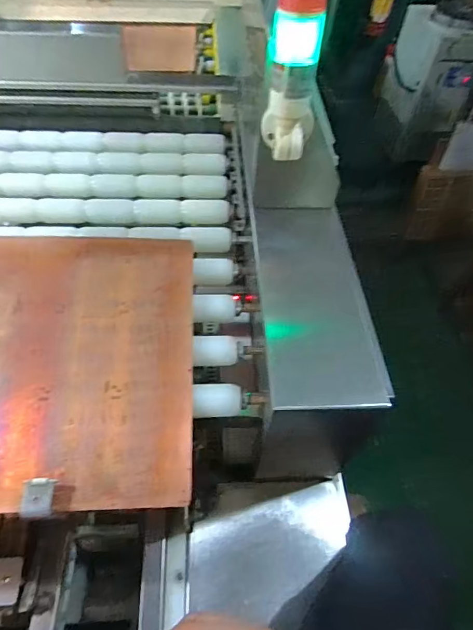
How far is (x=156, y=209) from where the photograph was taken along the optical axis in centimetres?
78.6

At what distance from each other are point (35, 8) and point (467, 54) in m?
1.866

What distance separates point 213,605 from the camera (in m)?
0.561

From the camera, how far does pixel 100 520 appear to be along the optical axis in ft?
2.033

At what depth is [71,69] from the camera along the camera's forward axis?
91.6cm

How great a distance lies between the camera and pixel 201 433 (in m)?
0.785

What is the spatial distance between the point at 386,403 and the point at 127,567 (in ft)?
1.809

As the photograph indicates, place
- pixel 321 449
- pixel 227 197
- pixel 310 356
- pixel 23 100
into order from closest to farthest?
pixel 310 356, pixel 321 449, pixel 227 197, pixel 23 100

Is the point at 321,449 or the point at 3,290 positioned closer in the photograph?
the point at 3,290

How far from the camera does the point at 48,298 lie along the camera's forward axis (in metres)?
0.587

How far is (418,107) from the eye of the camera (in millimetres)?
2250

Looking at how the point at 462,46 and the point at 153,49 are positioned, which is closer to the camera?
the point at 153,49

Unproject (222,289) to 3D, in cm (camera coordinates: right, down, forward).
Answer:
(-2.8, -4.7, 81.1)

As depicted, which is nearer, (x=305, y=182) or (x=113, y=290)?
(x=113, y=290)

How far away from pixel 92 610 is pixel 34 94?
1042 mm

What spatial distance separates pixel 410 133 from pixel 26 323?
7.570ft

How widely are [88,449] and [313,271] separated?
15.44 inches

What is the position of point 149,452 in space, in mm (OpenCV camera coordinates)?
(-104, 166, 476)

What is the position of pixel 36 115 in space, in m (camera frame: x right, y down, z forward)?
(-0.452, -0.447, 0.950)

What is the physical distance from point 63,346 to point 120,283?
0.433ft

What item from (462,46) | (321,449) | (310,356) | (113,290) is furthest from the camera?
(462,46)

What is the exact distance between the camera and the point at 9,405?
1.627 ft

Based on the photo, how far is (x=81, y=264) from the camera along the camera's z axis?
2.049 feet
